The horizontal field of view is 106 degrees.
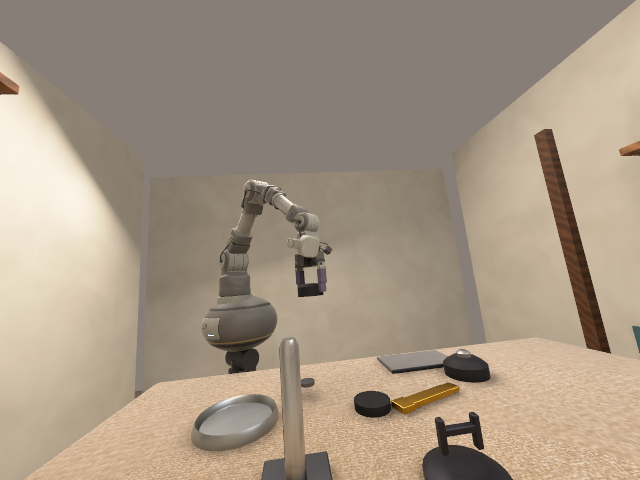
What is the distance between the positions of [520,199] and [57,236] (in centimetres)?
326.5

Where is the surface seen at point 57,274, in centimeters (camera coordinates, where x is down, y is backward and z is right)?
(20.5, -144.5, -156.0)

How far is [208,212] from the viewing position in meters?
2.87

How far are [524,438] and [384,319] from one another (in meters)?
2.57

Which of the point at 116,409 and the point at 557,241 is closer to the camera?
the point at 557,241

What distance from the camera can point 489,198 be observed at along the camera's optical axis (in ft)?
7.50

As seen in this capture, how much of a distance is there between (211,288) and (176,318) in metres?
0.47

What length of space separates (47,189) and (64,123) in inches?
18.56

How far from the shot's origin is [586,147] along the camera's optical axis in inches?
60.01

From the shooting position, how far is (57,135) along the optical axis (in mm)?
1499

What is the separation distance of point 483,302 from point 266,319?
2338mm

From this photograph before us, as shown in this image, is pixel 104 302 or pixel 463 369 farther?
pixel 104 302

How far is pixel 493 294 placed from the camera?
2.31 meters

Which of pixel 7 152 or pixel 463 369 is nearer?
pixel 463 369

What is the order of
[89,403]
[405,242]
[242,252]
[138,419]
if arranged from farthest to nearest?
[405,242] > [89,403] > [242,252] > [138,419]

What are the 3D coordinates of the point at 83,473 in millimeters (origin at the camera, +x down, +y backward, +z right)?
(391, -407, -396)

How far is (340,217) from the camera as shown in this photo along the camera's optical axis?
302.9 cm

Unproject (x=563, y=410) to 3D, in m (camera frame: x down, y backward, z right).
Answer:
(0.331, -0.473, 0.473)

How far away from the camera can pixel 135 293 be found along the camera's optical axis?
2139 mm

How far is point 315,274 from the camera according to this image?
287.4cm

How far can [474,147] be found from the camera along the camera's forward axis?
2432 mm

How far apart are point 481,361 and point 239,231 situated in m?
0.98

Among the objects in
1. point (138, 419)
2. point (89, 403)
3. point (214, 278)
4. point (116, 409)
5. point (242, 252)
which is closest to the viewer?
point (138, 419)
